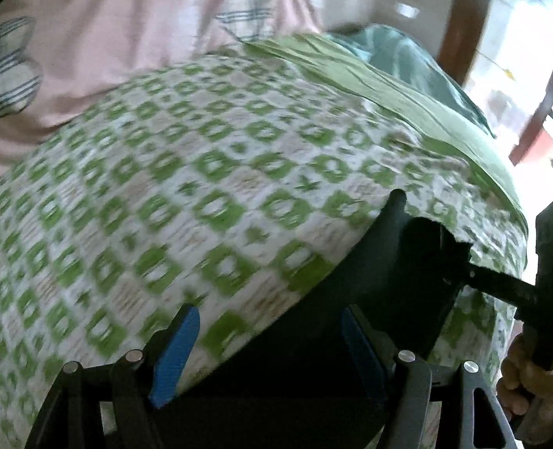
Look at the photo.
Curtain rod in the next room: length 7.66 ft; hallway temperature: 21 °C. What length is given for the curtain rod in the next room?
The curtain rod's length is given as 7.66 ft.
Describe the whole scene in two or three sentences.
A bed with a green and white cover has a piece of black cloth lying on it, with pink fabric at the top left and teal fabric at the top right. An open pair of dark jaws with blue-grey pads reaches in from the bottom edge. At the right edge, part of a hand is next to another black device whose tip is at the far end of the black cloth.
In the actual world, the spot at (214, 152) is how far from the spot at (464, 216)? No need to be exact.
0.32 m
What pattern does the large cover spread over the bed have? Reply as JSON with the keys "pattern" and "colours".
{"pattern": "checked", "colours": ["green", "white"]}
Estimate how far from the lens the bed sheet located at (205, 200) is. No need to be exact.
0.23 m
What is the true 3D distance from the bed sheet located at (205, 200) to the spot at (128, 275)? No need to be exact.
0.11 m
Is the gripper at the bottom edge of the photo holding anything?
No, its jaws are open, with black cloth lying between them.
